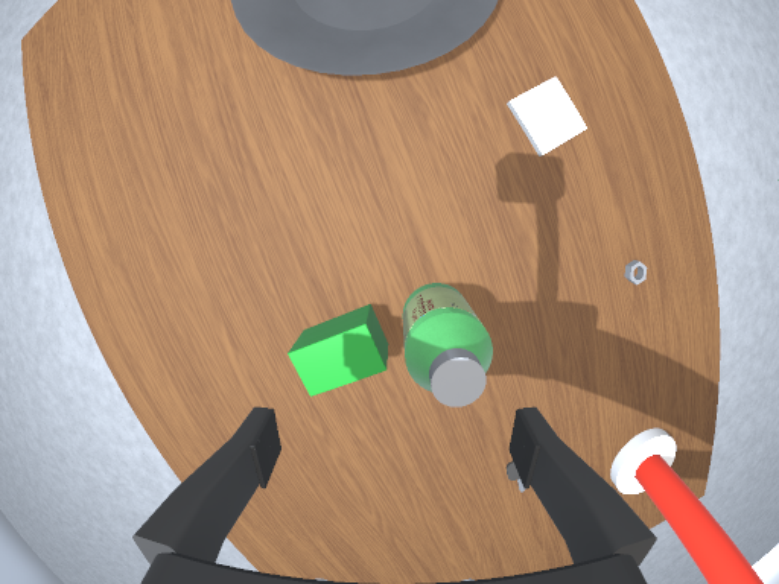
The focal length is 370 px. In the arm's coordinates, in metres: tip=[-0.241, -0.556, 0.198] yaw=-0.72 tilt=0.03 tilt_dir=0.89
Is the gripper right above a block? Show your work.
Block: at (340, 350)
Going straight down, the gripper lands at: (395, 321)
Error right in the picture ~ -0.040 m
Error up in the picture ~ -0.004 m
Picture right, in the arm's axes = (cos(yaw), sin(yaw)) = (cos(-0.72), sin(-0.72)) = (0.752, -0.659)
Picture up, in the arm's axes = (-sin(yaw), cos(yaw)) = (0.659, 0.752)
Move = error right * picture right + error up * picture up = -0.040 * (0.752, -0.659) + (-0.004) * (0.659, 0.752) = (-0.033, 0.023) m
Goal = tip + move = (-0.241, -0.556) + (-0.033, 0.023) = (-0.274, -0.533) m
Length of the move = sqrt((-0.033)**2 + 0.023**2) = 0.040 m
Lined up (within 0.02 m)? 0.040 >= 0.02, so no
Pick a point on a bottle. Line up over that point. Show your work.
Bottle: at (446, 344)
Going straight down, the gripper lands at: (395, 321)
Error right in the picture ~ 0.029 m
Error up in the picture ~ 0.020 m (measured in the arm's xy plane; from this camera angle, the point appears below the landing spot)
Picture right, in the arm's axes = (cos(yaw), sin(yaw)) = (cos(-0.72), sin(-0.72)) = (0.752, -0.659)
Picture up, in the arm's axes = (-sin(yaw), cos(yaw)) = (0.659, 0.752)
Move = error right * picture right + error up * picture up = 0.029 * (0.752, -0.659) + 0.020 * (0.659, 0.752) = (0.035, -0.004) m
Goal = tip + move = (-0.241, -0.556) + (0.035, -0.004) = (-0.206, -0.560) m
Length of the move = sqrt(0.035**2 + (-0.004)**2) = 0.035 m
Lined up before moving (within 0.02 m)? 0.035 >= 0.02, so no
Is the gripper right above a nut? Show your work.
Nut: at (630, 271)
Going straight down, the gripper lands at: (395, 321)
Error right in the picture ~ 0.214 m
Error up in the picture ~ 0.047 m
Picture right, in the arm's axes = (cos(yaw), sin(yaw)) = (cos(-0.72), sin(-0.72)) = (0.752, -0.659)
Picture up, in the arm's axes = (-sin(yaw), cos(yaw)) = (0.659, 0.752)
Move = error right * picture right + error up * picture up = 0.214 * (0.752, -0.659) + 0.047 * (0.659, 0.752) = (0.192, -0.106) m
Goal = tip + move = (-0.241, -0.556) + (0.192, -0.106) = (-0.049, -0.662) m
Length of the move = sqrt(0.192**2 + (-0.106)**2) = 0.219 m
Lined up (within 0.02 m)? 0.219 >= 0.02, so no
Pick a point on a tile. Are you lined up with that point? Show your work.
Tile: at (546, 116)
Going straight down, the gripper lands at: (395, 321)
Error right in the picture ~ 0.124 m
Error up in the picture ~ 0.175 m
Picture right, in the arm's axes = (cos(yaw), sin(yaw)) = (cos(-0.72), sin(-0.72)) = (0.752, -0.659)
Picture up, in the arm's axes = (-sin(yaw), cos(yaw)) = (0.659, 0.752)
Move = error right * picture right + error up * picture up = 0.124 * (0.752, -0.659) + 0.175 * (0.659, 0.752) = (0.209, 0.050) m
Goal = tip + move = (-0.241, -0.556) + (0.209, 0.050) = (-0.032, -0.506) m
Length of the move = sqrt(0.209**2 + 0.050**2) = 0.215 m
Lined up (within 0.02 m)? 0.215 >= 0.02, so no
